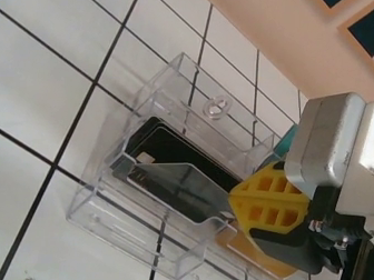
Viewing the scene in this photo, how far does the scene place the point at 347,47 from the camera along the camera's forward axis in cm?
68.3

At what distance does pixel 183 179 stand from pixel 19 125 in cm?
11.9

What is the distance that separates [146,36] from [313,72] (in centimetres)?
34.8

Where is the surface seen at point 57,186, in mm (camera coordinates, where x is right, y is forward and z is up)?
(-89, 305, -32)

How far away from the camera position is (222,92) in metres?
0.53

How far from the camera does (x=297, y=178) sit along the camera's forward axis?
0.584 ft

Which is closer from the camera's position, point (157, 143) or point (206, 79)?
point (157, 143)

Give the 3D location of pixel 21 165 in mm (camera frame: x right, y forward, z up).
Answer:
(-109, 295, -17)

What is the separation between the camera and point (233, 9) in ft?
2.16

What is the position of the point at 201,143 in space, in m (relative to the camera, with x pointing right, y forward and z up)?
(0.016, 0.448, -0.004)

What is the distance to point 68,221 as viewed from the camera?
0.30 meters

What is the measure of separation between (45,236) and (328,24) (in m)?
0.54

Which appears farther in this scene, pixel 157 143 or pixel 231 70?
pixel 231 70

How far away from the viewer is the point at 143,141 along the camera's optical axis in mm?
296

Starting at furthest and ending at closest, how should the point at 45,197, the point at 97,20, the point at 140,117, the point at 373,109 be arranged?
the point at 97,20
the point at 140,117
the point at 45,197
the point at 373,109

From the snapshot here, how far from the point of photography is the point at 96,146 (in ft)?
1.14

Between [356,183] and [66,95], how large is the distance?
0.25 meters

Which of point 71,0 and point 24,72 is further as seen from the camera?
point 71,0

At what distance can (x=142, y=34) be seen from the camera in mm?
473

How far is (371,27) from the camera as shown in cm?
65.8

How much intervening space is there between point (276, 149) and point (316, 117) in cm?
16.5

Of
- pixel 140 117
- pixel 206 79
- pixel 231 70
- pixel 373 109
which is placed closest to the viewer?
pixel 373 109

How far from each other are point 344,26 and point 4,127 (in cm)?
53.7
